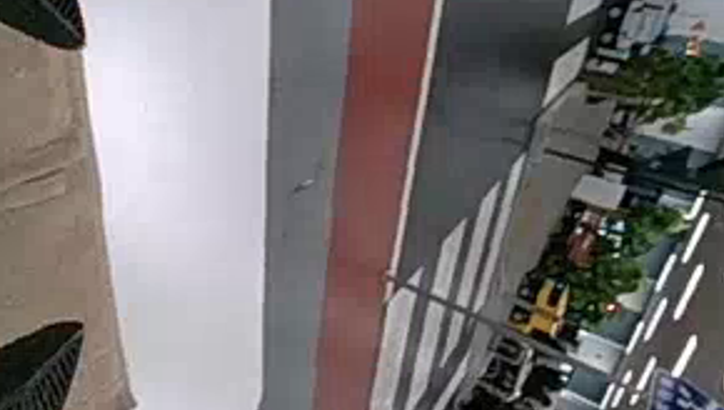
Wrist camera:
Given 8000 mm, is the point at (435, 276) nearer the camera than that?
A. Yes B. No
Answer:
A
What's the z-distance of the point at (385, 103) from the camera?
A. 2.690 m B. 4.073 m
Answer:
A
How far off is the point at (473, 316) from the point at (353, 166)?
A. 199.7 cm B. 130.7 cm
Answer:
B
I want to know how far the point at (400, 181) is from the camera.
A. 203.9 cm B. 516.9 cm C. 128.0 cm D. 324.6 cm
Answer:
D
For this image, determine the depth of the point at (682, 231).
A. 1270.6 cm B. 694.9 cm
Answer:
A
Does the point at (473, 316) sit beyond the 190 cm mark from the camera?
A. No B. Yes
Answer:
B
